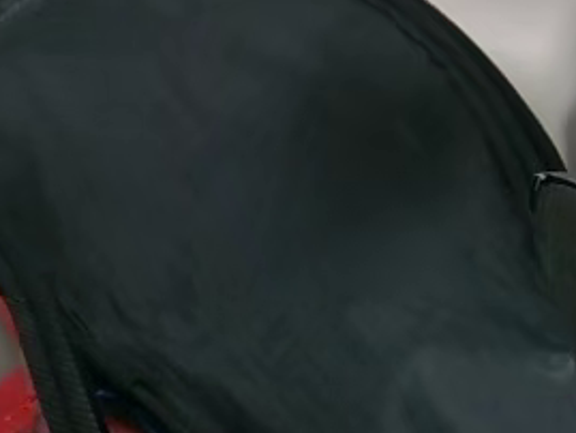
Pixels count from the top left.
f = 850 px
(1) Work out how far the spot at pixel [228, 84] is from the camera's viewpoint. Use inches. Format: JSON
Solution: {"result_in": 9.7}
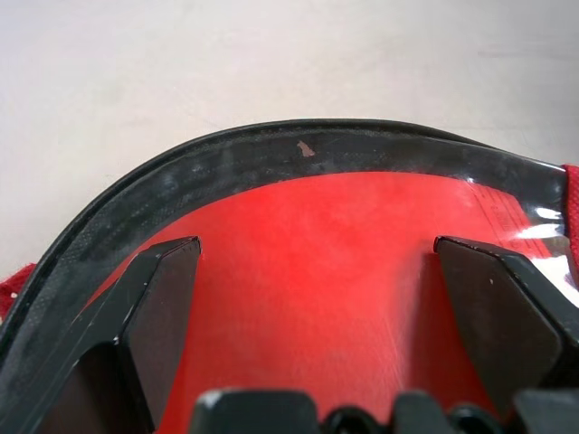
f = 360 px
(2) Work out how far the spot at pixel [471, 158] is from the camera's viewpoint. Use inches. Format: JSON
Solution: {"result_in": 4.8}
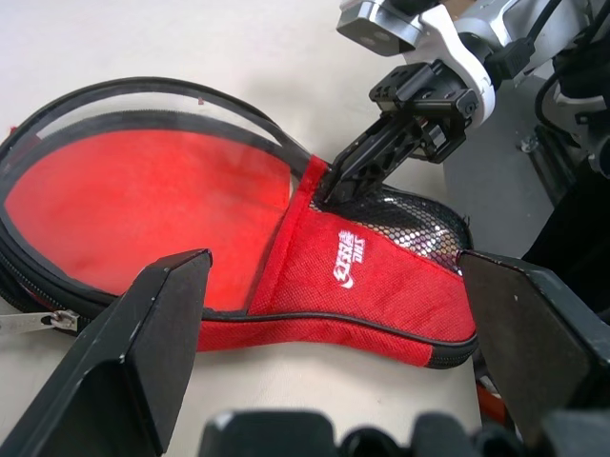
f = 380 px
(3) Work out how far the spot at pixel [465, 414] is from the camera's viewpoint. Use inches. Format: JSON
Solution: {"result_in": 7.9}
